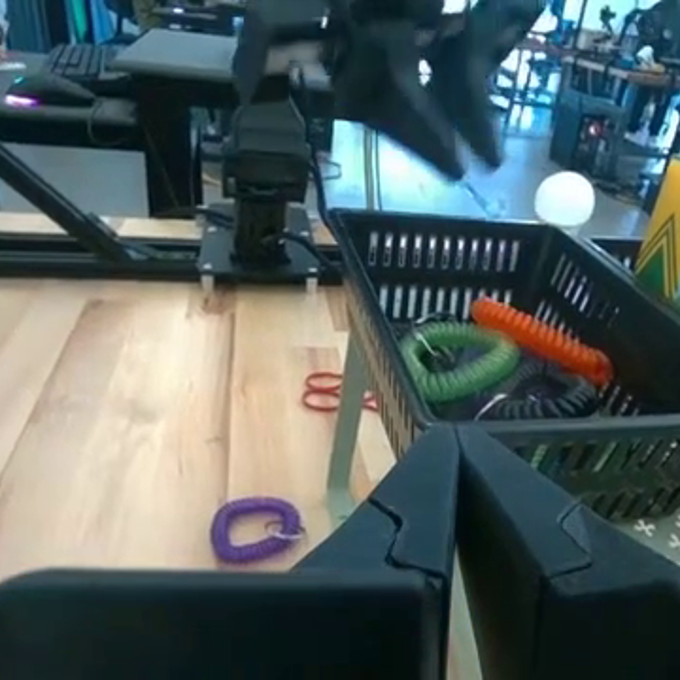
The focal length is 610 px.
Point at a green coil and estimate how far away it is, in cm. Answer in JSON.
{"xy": [444, 386], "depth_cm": 21.6}
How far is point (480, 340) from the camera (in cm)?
23.7
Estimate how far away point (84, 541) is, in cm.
34.7
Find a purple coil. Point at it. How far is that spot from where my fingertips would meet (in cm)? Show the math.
Where the fingertips would meet: at (463, 447), depth ≈ 10.9 cm
Purple coil: at (240, 509), depth ≈ 37.8 cm
Forward = object depth - fingertip depth = 37.8 - 10.9 = 26.9 cm
Right of the fingertips ≈ -11.1 cm
Down from the fingertips ≈ 8.4 cm
Distance = √(forward² + right² + down²) = √(26.9² + (-11.1)² + 8.4²) = 30.3 cm
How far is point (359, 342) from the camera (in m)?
0.304
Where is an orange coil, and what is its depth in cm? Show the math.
Location: (495, 314)
Edges: (473, 305), (613, 375)
Size in pixels = √((613 - 473)² + (375 - 305)²) = 157 px
Physical size ≈ 6.0 cm
Distance from the camera = focal length · physical size / size in pixels = 610 · 6.0 / 157 = 23.3 cm
